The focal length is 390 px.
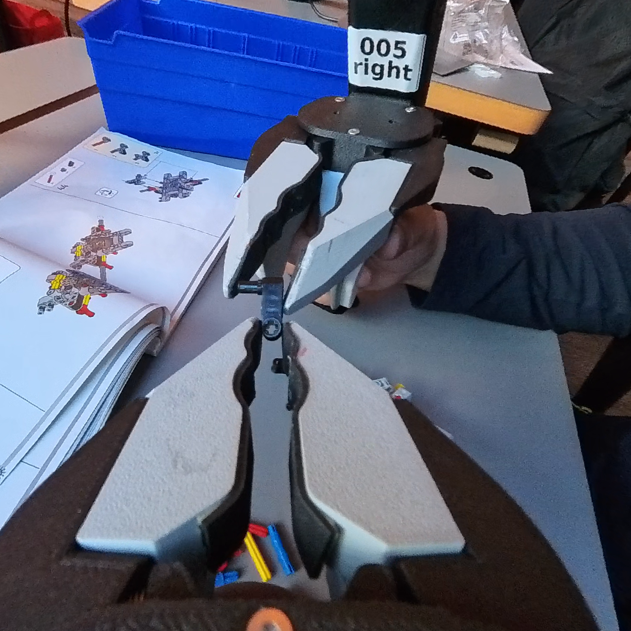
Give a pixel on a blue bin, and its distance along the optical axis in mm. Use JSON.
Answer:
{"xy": [210, 65], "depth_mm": 403}

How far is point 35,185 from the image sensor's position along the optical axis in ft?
1.13

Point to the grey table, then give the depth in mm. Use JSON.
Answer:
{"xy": [464, 374], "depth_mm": 300}

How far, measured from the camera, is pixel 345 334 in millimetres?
304

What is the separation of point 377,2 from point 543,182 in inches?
39.28

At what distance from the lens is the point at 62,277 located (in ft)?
0.73

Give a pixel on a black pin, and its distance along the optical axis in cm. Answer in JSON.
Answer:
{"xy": [248, 287], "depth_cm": 15.2}

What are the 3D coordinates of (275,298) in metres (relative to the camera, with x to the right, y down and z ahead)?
(-0.016, -0.005, 0.145)

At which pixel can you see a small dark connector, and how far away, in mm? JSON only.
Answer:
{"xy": [271, 305], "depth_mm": 144}

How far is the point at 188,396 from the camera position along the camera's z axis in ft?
0.30

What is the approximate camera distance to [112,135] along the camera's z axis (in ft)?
1.43

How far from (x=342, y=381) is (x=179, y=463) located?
0.150 ft

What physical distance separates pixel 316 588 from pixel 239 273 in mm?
149

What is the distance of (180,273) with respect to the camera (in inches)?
11.90

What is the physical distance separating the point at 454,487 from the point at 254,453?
0.16 metres

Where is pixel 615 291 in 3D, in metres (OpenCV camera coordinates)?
(0.228, -0.013, 0.336)

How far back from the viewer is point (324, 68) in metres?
0.59

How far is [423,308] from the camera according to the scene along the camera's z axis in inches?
13.53
